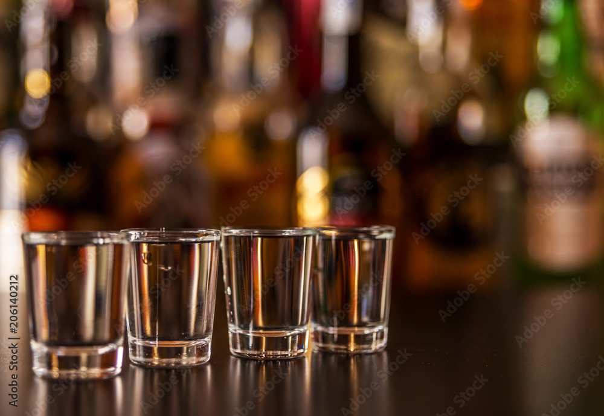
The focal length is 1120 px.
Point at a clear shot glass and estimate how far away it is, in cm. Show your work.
Pixel: (77, 302)
Endpoints: (74, 232), (78, 377)
Size in pixels = √((78 - 74)² + (377 - 232)²) = 145 px
Physical size ≈ 6.3 cm
Depth = focal length × physical size / size in pixels = 1120 × 6.3 / 145 = 48.7 cm
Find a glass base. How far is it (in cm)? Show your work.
Pixel: (76, 360)
Endpoints: (31, 360), (121, 361)
Size in pixels = √((121 - 31)² + (361 - 360)²) = 90 px
Physical size ≈ 3.9 cm
Depth = focal length × physical size / size in pixels = 1120 × 3.9 / 90 = 48.5 cm
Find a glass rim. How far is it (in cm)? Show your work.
Pixel: (74, 238)
Endpoints: (21, 238), (127, 239)
Size in pixels = √((127 - 21)² + (239 - 238)²) = 106 px
Physical size ≈ 4.6 cm
Depth = focal length × physical size / size in pixels = 1120 × 4.6 / 106 = 48.6 cm
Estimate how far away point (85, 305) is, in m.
0.479
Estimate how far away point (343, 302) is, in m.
0.563
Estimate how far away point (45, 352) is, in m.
0.486
